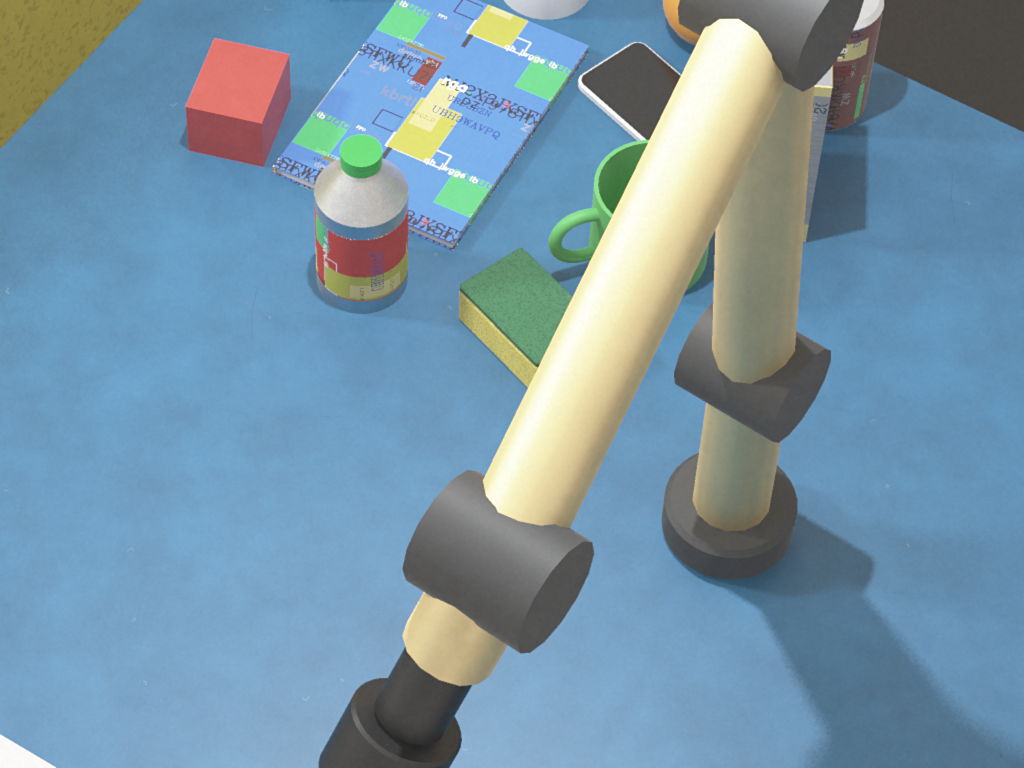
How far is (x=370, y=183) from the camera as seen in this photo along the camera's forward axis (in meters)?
2.232

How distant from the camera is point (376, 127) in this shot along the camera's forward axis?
2.416m

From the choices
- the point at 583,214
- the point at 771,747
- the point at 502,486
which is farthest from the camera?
the point at 583,214

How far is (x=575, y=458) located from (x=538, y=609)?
0.273 feet

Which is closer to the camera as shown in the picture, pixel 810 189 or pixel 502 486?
pixel 502 486

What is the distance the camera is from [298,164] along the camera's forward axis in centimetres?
239.2

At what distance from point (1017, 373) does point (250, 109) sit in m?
0.604

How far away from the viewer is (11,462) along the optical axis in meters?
2.234

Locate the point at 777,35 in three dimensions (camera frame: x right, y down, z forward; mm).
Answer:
(143, -187, 1695)

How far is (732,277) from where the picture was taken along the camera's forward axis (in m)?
1.935

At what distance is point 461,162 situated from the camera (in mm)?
2398

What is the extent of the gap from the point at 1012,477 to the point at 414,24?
602mm

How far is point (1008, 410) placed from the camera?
7.513 ft

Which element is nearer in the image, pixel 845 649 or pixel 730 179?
pixel 730 179

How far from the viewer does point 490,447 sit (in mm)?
2256

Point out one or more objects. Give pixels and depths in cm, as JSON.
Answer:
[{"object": "sponge", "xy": [514, 311], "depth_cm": 227.8}]

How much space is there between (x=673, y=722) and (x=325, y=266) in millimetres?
433

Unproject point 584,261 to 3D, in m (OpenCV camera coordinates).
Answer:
(0.054, -0.091, 2.337)
